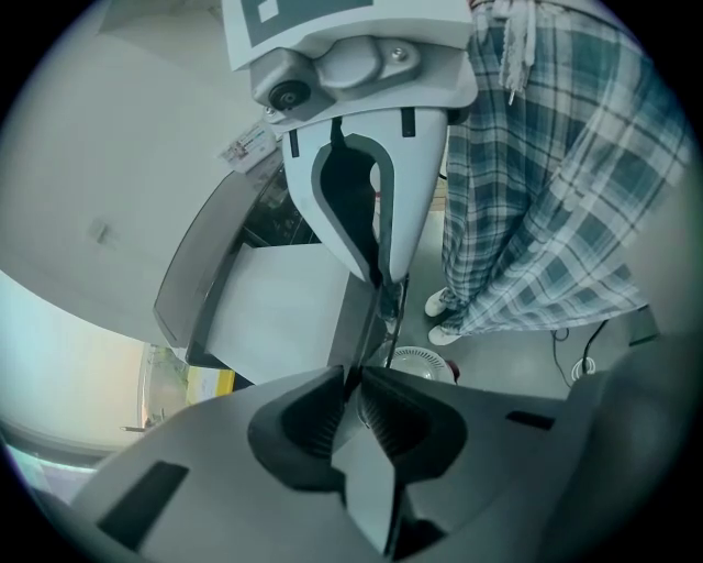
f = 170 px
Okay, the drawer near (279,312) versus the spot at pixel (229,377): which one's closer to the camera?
drawer near (279,312)
